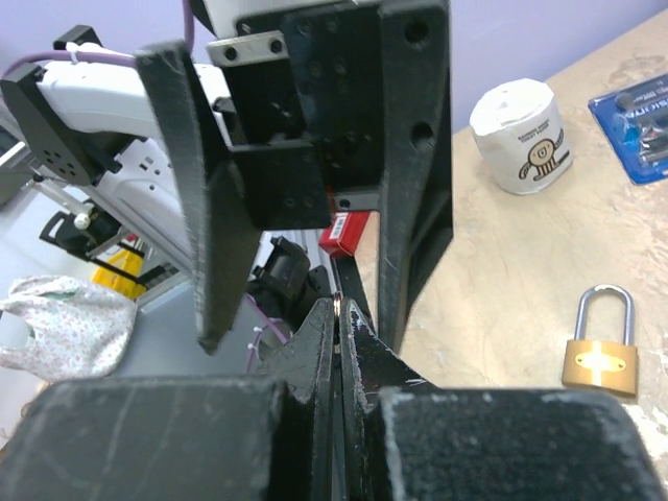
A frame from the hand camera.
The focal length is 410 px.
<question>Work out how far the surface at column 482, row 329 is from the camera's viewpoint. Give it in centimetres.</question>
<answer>Somewhere near 47.1 cm.</answer>
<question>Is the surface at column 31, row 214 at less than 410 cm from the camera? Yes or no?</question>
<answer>yes</answer>
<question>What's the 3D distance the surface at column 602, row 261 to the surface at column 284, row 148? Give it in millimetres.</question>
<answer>I'd say 411 mm.</answer>
